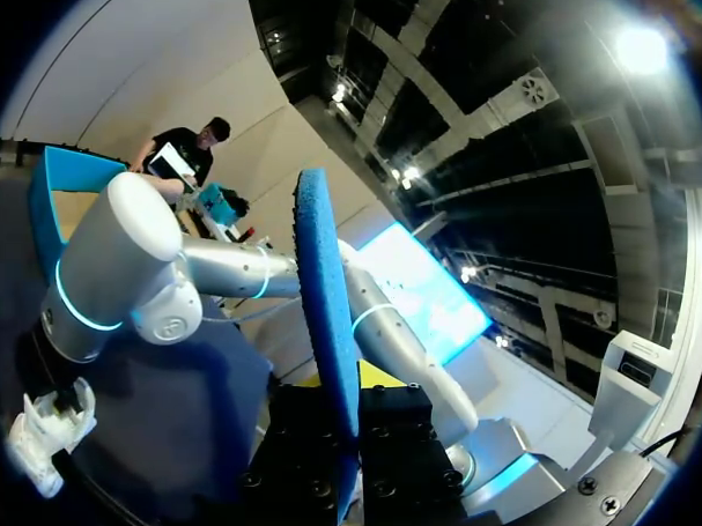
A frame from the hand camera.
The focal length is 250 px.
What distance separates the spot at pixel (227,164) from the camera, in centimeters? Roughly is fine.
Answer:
Around 217 centimeters.
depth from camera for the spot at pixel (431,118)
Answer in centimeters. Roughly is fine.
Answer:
It's roughly 380 centimeters from the lens.
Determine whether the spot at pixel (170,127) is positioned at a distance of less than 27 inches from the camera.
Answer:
no
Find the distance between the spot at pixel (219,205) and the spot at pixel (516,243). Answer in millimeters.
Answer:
About 5029 millimeters.
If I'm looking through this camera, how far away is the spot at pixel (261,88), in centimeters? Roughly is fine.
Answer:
Maybe 193 centimeters.
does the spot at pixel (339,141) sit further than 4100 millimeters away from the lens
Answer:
yes
